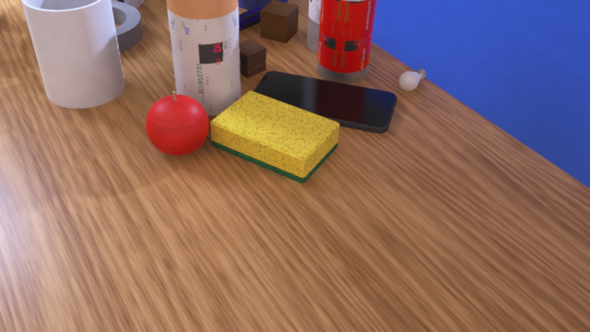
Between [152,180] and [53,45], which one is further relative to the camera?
[53,45]

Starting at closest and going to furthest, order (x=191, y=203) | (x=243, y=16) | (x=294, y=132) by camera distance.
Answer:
(x=191, y=203), (x=294, y=132), (x=243, y=16)

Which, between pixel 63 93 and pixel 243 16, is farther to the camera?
pixel 243 16

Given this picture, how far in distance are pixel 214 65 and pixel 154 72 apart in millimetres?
154

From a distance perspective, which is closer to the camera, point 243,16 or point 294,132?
point 294,132

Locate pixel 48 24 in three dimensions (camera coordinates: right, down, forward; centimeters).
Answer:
(-23.9, -13.7, 58.2)

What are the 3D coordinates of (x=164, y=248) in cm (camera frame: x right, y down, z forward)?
(-10.7, 6.8, 49.3)

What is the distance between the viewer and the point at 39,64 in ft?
2.056

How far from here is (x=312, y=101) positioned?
2.148 ft

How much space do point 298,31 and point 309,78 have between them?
0.132 meters

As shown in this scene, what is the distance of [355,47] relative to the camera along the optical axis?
0.670 metres

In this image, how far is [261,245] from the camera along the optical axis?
499 millimetres

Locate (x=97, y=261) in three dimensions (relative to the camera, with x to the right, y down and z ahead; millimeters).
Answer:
(-158, 76, 480)

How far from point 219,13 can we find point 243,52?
0.462 ft

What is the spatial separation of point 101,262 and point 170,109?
155 millimetres

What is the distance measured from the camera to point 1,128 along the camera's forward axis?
61.2cm

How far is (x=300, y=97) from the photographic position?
66.0cm

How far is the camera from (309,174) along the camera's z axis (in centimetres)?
56.5

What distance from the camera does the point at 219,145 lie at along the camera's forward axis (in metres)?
0.593

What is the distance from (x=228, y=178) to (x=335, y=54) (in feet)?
0.684

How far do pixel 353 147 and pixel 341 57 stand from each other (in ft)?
0.411

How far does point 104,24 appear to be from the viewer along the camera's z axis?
60.9 cm

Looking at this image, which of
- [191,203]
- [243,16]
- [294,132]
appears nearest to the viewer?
[191,203]
